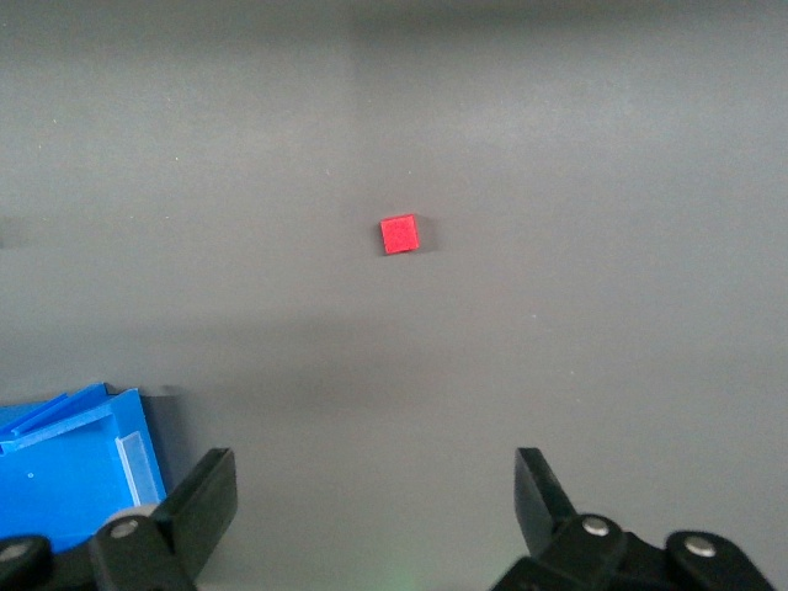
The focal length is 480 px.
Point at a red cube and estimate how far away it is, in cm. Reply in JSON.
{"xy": [400, 233], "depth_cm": 53.0}
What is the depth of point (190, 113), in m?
0.533
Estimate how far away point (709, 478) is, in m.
0.593
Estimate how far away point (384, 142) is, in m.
0.527
